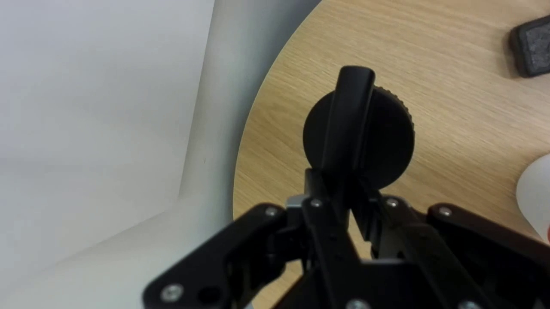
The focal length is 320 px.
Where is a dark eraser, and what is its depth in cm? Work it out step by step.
Location: (530, 34)
Edges: (529, 22), (529, 77)
Size in the image = 77 - 22 = 55 px
Real size ≈ 5.0 cm
Depth = focal length × real size / size in the image = 320 × 5.0 / 55 = 29.1 cm
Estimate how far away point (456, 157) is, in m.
0.353
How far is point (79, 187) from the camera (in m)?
0.251
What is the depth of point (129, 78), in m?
0.261
